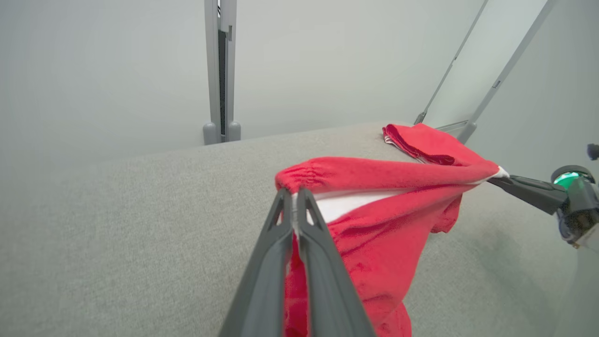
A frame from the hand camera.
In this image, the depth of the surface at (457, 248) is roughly 0.321 m.
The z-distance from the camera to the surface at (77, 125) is 0.539 m.
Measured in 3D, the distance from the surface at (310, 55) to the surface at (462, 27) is 0.706 m.
